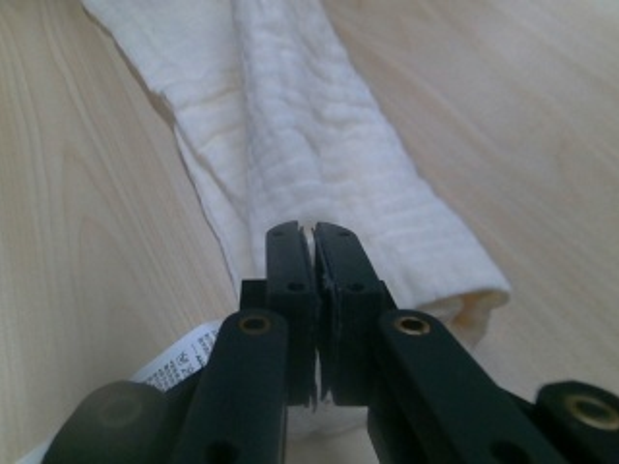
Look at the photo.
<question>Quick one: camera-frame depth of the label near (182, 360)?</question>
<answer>About 0.131 m.</answer>
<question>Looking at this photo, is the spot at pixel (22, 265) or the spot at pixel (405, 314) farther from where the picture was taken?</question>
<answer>The spot at pixel (22, 265).</answer>
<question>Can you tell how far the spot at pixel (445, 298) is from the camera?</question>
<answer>About 0.097 m.</answer>
